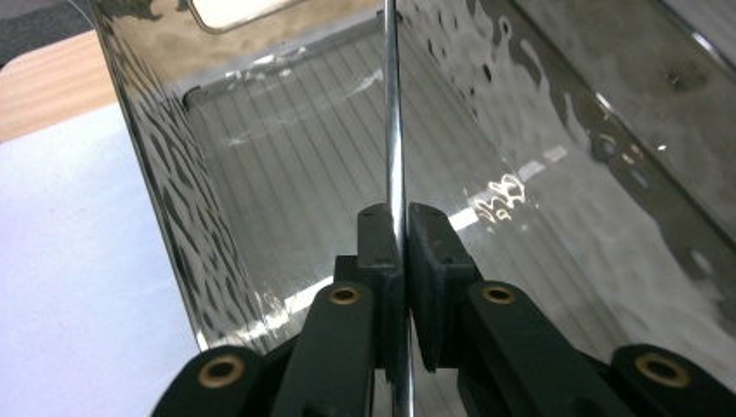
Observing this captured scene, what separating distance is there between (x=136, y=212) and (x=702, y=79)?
0.867ft

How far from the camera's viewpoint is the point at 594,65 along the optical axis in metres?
0.18

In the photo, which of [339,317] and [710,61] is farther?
[710,61]

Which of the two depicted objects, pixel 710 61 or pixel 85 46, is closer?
pixel 710 61

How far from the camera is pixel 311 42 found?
0.24 metres

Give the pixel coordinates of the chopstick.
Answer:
[393,131]

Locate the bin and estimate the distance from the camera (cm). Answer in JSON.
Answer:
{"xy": [285, 218], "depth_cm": 19.9}

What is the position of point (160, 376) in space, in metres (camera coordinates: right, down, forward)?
(-0.097, 0.078, 0.174)

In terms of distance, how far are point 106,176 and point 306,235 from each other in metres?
0.12

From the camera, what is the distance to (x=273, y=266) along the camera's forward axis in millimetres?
190

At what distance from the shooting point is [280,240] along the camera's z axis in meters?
0.19

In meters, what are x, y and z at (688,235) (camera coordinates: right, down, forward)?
(0.103, 0.009, 0.120)

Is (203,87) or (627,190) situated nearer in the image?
(627,190)

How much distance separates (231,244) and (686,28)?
0.692 ft

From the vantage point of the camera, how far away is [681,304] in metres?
0.14

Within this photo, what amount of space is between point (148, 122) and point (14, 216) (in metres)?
0.13

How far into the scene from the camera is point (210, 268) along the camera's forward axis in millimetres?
136

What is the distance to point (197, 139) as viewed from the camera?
8.61 inches

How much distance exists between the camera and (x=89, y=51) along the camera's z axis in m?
0.27
